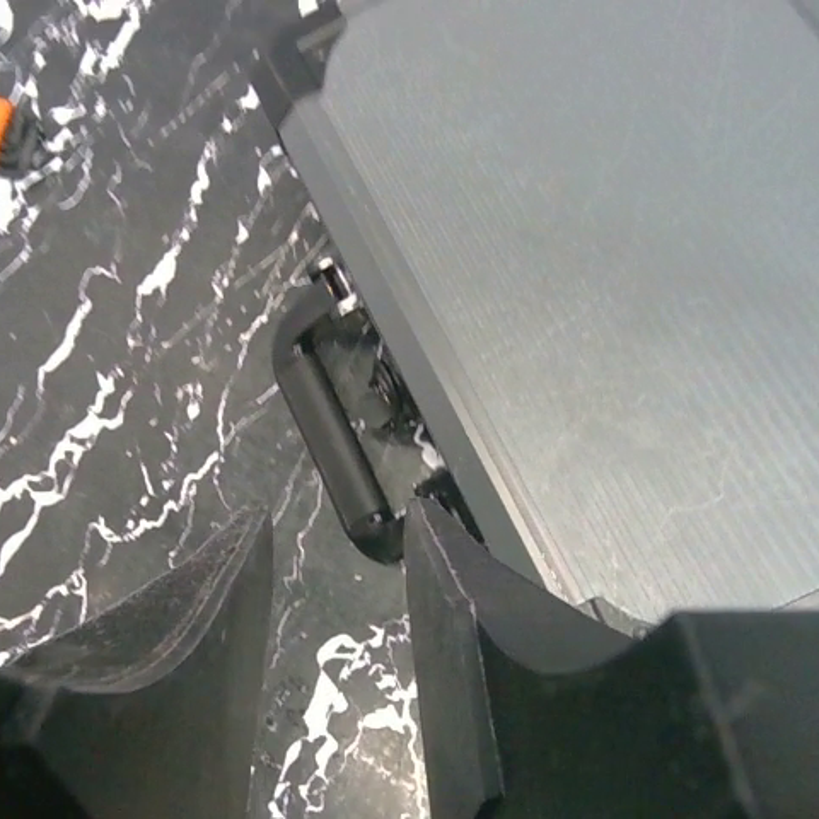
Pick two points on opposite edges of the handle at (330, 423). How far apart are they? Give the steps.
Actual size ≈ 13.2 cm
Opposite edges: (295, 302), (369, 557)
Size in the image = √((369 − 295)² + (557 − 302)²) = 266 px
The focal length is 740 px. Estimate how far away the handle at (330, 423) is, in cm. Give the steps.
Depth = focal length × actual size ÷ size in the image = 740 × 13.2 ÷ 266 = 36.7 cm
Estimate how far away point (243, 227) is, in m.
0.421
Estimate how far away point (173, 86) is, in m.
0.452
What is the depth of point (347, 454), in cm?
35.9
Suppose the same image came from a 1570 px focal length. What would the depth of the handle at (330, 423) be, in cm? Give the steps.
Depth = focal length × actual size ÷ size in the image = 1570 × 13.2 ÷ 266 = 77.9 cm
